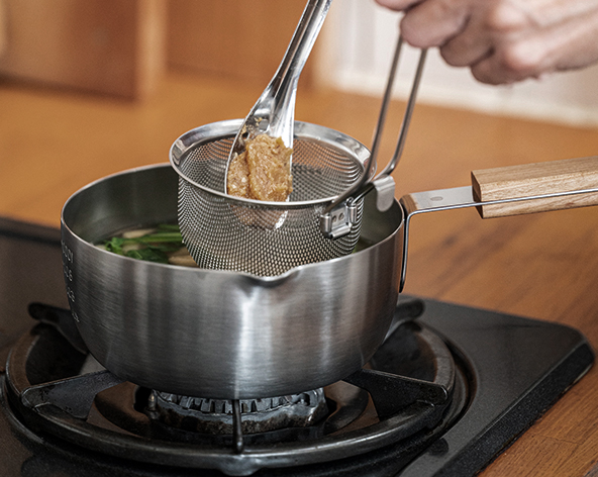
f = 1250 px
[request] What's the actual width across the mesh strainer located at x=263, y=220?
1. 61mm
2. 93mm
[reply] 2
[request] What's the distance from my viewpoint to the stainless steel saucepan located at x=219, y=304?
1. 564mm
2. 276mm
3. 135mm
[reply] 1
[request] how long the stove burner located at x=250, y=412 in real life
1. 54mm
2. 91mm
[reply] 2
